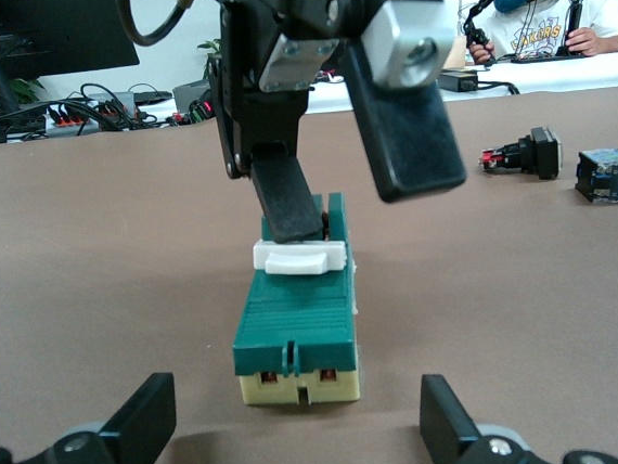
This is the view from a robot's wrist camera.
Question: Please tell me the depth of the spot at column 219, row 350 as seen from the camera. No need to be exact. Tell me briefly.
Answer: Around 19 centimetres.

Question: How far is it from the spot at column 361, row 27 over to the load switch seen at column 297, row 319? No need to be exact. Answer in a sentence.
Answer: The distance is about 10 centimetres.

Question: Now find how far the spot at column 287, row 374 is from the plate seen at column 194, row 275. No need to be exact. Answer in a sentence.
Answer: No plate in view, so I can't say.

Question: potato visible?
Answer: no

